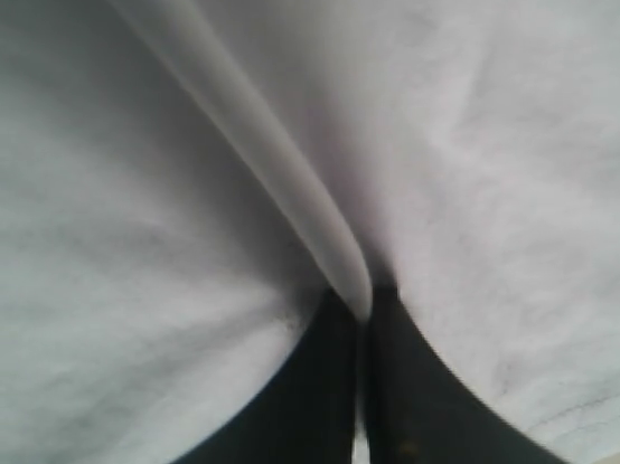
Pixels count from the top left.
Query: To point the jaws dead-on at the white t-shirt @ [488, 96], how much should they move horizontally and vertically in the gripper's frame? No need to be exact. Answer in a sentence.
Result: The offset is 0.02 m to the right and 0.05 m up.
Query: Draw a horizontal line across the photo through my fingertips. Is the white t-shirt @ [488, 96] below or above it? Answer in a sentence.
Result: The white t-shirt @ [488, 96] appears above the fingertips in the photo.
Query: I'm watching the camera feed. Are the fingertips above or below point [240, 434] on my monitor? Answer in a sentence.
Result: In the photo, the fingertips are above point [240, 434].
